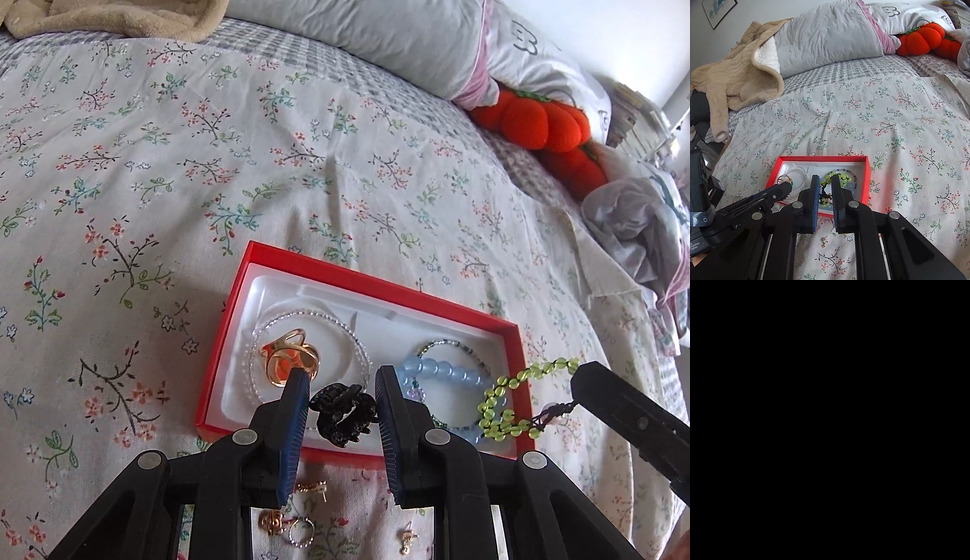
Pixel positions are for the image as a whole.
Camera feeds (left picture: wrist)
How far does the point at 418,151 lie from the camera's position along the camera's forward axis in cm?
37.7

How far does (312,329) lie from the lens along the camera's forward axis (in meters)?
0.165

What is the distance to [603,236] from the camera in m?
0.513

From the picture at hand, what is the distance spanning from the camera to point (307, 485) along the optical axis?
0.497ft

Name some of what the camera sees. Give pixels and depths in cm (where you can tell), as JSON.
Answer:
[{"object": "floral bedspread", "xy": [181, 184], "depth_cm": 22.4}, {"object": "gold clip", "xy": [288, 357], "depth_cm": 14.1}, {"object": "blue bead bracelet", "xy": [439, 375]}, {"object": "clear bead strand", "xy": [311, 316]}, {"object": "small ring", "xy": [300, 532]}, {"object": "green bead bracelet", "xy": [523, 398]}]

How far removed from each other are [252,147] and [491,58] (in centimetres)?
68.3

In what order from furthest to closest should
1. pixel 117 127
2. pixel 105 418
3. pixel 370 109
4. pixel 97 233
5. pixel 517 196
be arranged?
pixel 517 196 → pixel 370 109 → pixel 117 127 → pixel 97 233 → pixel 105 418

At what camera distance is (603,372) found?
0.310 ft

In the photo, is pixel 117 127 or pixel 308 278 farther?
pixel 117 127

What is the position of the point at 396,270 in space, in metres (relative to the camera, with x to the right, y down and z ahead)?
(0.040, -0.017, 0.256)

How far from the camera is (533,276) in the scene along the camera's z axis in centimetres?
39.0

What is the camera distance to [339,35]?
487 millimetres

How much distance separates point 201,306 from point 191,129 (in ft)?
0.731

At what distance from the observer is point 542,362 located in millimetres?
284

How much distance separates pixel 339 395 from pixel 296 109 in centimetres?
32.8

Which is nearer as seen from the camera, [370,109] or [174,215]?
[174,215]

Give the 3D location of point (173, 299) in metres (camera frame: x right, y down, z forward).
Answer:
(-0.103, 0.006, 0.171)

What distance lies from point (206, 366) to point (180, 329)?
0.088 ft
